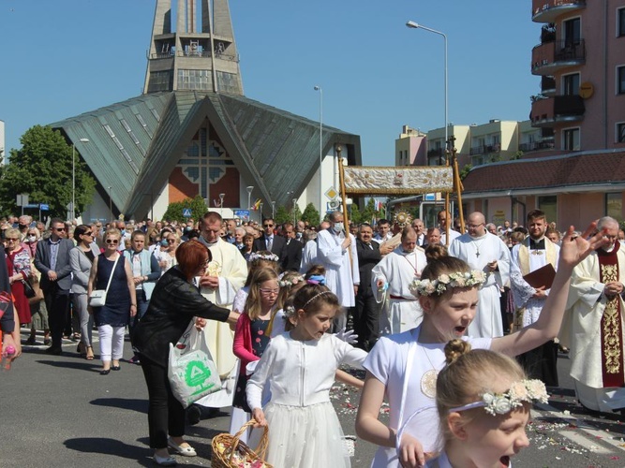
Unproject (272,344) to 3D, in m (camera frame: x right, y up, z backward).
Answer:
(-0.23, -0.64, -5.44)

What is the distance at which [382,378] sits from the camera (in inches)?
144

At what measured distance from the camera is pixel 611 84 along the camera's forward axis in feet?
138

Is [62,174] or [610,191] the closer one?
[610,191]

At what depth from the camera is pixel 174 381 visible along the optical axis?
270 inches

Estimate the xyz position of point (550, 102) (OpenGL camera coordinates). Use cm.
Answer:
(1120, 619, -4452)

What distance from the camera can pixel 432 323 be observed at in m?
3.75

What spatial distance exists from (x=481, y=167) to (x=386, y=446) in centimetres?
4165

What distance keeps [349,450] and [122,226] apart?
20.8 meters

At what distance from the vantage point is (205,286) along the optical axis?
898 centimetres

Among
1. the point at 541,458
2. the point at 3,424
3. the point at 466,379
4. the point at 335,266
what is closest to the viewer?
the point at 466,379

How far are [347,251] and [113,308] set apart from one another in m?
3.98

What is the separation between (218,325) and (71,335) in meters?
7.25

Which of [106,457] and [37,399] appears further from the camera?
[37,399]

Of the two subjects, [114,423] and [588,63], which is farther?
[588,63]

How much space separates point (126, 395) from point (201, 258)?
3584 millimetres

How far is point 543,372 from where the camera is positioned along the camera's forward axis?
10.8m

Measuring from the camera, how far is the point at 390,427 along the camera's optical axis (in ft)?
12.0

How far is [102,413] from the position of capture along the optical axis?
9.09m

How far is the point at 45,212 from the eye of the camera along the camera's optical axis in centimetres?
6705

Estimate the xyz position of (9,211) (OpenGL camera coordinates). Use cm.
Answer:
(-2050, 155, -6445)

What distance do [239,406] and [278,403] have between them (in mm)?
1312

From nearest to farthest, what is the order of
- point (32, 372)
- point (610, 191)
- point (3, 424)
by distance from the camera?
point (3, 424)
point (32, 372)
point (610, 191)
